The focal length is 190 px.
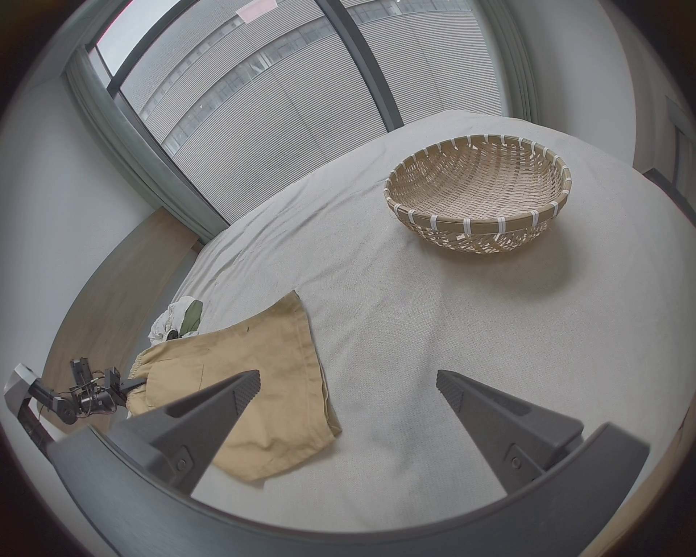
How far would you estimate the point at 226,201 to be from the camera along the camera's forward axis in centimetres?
119.8

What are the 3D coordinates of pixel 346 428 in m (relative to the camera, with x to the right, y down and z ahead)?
(0.000, 0.157, 0.167)

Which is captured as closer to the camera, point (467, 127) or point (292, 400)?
point (292, 400)

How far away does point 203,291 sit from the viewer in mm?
642

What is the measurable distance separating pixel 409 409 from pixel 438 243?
19.2 centimetres

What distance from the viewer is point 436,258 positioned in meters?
0.244

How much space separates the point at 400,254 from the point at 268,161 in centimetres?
124.6

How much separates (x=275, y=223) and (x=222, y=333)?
0.444 m

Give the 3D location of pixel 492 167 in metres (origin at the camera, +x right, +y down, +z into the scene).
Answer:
(0.277, -0.213, 0.269)

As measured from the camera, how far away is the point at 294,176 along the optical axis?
1162 mm

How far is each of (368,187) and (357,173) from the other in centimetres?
17.1

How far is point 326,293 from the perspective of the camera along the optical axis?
1.019 ft

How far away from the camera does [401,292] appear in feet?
0.789

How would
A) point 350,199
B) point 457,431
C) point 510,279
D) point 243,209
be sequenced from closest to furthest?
point 457,431 → point 510,279 → point 350,199 → point 243,209

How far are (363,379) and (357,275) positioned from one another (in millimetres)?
158

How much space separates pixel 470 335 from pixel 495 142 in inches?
13.59

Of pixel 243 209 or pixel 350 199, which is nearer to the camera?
pixel 350 199

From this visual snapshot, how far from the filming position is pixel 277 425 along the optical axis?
197 mm

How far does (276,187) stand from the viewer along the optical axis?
1.194 metres

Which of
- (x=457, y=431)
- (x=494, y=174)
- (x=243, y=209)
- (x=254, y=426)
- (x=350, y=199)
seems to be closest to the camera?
(x=457, y=431)

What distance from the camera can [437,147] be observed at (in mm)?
303

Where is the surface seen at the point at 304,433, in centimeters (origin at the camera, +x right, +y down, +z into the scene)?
(-4.9, 17.8, 17.7)

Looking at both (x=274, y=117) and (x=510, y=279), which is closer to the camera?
(x=510, y=279)
